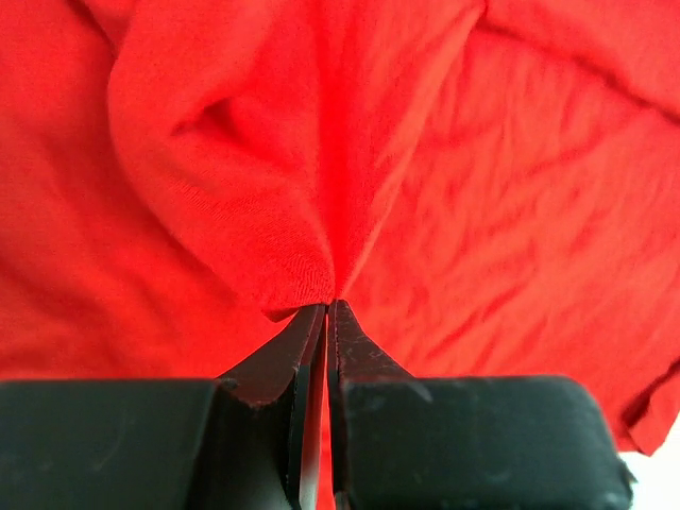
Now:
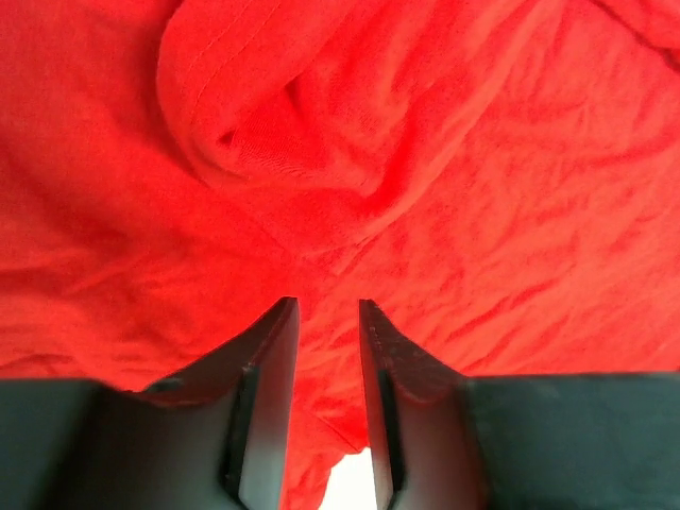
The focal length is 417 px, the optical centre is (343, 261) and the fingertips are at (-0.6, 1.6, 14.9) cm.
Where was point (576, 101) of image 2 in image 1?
[496, 118]
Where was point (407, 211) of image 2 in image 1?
[359, 247]
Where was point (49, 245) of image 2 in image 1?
[33, 325]
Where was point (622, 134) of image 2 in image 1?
[550, 140]
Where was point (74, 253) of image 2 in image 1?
[57, 328]
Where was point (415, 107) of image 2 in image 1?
[345, 150]
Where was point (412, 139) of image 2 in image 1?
[348, 180]
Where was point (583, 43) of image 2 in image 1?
[491, 66]
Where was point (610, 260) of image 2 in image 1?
[573, 259]
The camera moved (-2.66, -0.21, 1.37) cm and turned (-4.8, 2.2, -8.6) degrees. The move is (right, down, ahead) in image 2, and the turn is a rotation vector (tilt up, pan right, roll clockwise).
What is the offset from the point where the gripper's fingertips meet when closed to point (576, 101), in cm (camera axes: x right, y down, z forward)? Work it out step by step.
In image 1: (496, 118)
Lens distortion: small
Corrected for the turn = (496, 118) rotated by (4.8, -2.2, 8.6) degrees = (505, 104)
Parallax in x = 505 - 576 = -71 px
Pixels from centre = 505 - 343 = 162 px
Depth = (focal length * move right - pixels from centre * move ahead) / parallax = (417 * (-2.66) - 162 * 1.37) / (-71) = (-1109.22 - 221.94) / (-71) = -1331.16 / (-71) = 18.7 cm
Right of the camera ~ 10.6 cm
Down from the camera ~ -7.2 cm
Offset = (right, down, depth) - fingertips = (10.6, -7.2, 18.7) - (-0.6, 1.6, 14.9) = (11.2, -8.8, 3.8) cm
Between the fingers? no
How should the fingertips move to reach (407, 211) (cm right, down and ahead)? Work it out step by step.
In image 1: (359, 247)
Lens distortion: small
Corrected for the turn = (359, 247) rotated by (4.8, -2.2, 8.6) degrees = (348, 213)
Parallax in x = 348 - 407 = -59 px
Pixels from centre = 348 - 343 = 5 px
Depth = (focal length * move right - pixels from centre * move ahead) / parallax = (417 * (-2.66) - 5 * 1.37) / (-59) = (-1109.22 - 6.85) / (-59) = -1116.07 / (-59) = 18.9 cm
Right of the camera = (x - centre x) * depth / focal length = (407 - 343) * 18.9 / 417 = 2.9 cm
Down from the camera = (y - centre y) * depth / focal length = (211 - 261) * 18.9 / 417 = -2.3 cm
Offset = (right, down, depth) - fingertips = (2.9, -2.3, 18.9) - (-0.6, 1.6, 14.9) = (3.5, -3.9, 4.0) cm
Between the fingers? no
